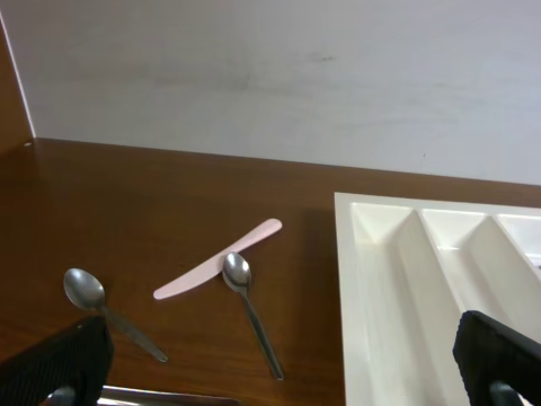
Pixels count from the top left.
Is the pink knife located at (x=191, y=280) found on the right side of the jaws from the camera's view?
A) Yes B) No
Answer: B)
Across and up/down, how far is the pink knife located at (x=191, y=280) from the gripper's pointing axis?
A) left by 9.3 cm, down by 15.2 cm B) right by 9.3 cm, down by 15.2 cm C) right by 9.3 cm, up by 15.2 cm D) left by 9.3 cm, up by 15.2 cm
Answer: A)
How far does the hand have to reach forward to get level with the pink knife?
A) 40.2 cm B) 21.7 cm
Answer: B)
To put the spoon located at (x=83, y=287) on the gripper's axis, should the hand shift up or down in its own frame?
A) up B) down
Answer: B)
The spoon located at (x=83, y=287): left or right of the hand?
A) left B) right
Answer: A)
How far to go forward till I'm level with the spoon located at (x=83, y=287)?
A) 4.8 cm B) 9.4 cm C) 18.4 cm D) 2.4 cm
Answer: C)
